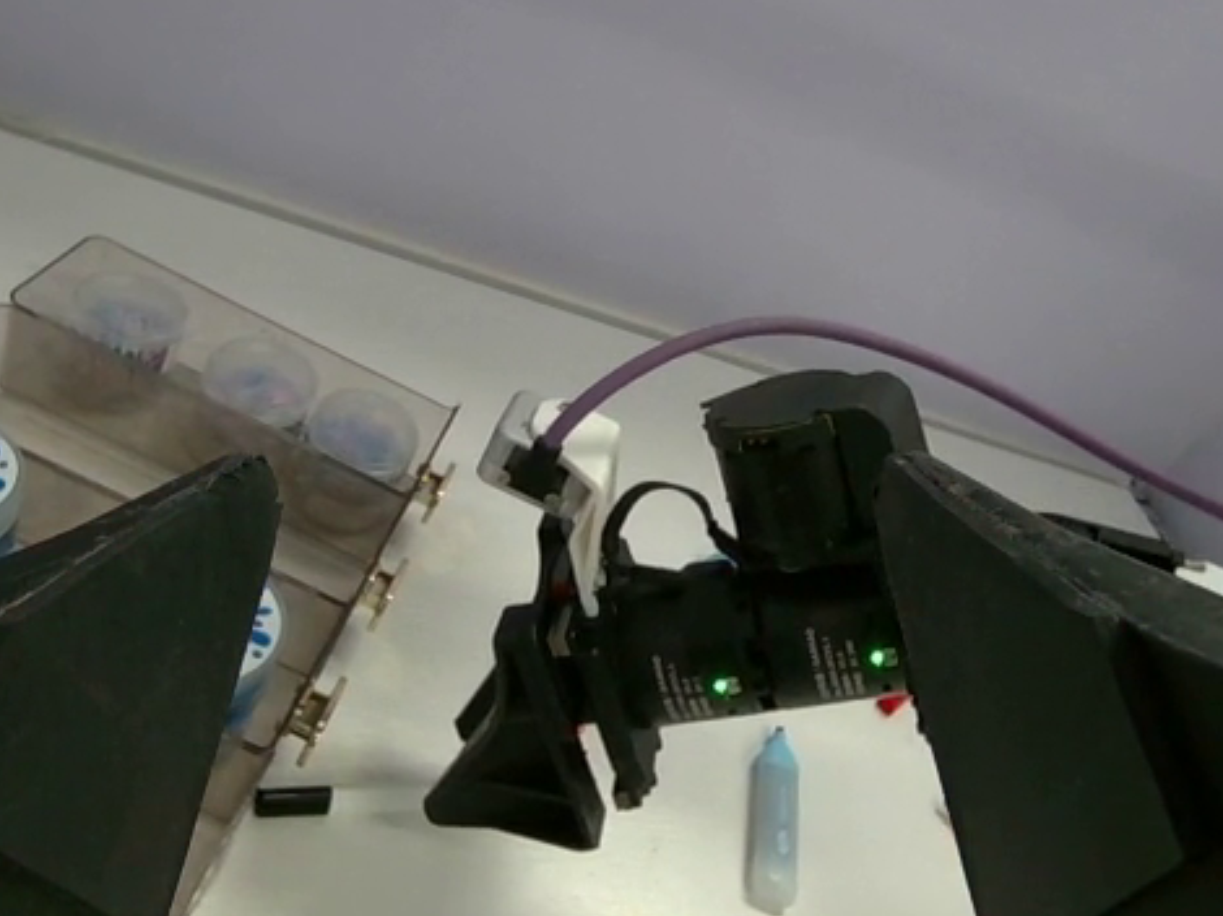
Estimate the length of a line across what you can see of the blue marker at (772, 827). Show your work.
Real size: about 9.8 cm
Edges: (769, 911), (777, 729)
Apparent size = sqrt((777 - 769)^2 + (911 - 729)^2) = 182 px
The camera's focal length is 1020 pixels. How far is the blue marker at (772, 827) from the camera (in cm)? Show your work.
Distance = focal length * real size / apparent size = 1020 * 9.8 / 182 = 54.9 cm
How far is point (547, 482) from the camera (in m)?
0.36
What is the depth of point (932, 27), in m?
0.76
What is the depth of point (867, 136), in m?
0.81
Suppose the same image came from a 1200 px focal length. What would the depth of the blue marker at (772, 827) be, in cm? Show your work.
Distance = focal length * real size / apparent size = 1200 * 9.8 / 182 = 64.6 cm
